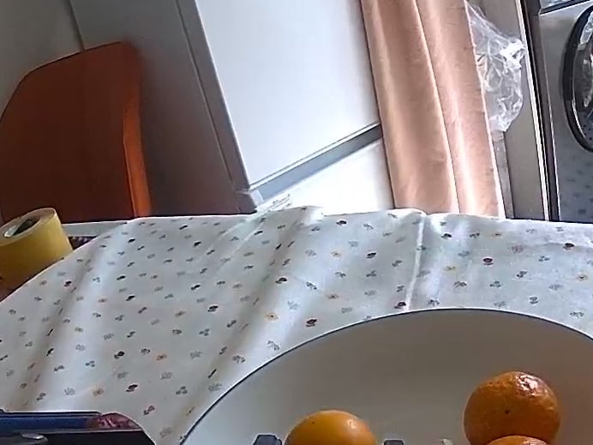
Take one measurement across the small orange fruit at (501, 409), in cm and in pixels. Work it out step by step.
True size ~ 3.9 cm
Opposite edges: (463, 414), (557, 403)
Size in the image = sqrt((557 - 463)**2 + (414 - 403)**2) = 95 px
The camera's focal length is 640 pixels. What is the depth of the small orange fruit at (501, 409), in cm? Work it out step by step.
Depth = focal length * true size / size in the image = 640 * 3.9 / 95 = 26.3 cm
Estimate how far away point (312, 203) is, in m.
1.170
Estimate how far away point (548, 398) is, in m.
0.247
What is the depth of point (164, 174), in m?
1.217
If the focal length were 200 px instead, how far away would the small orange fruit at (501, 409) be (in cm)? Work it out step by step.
Depth = focal length * true size / size in the image = 200 * 3.9 / 95 = 8.2 cm
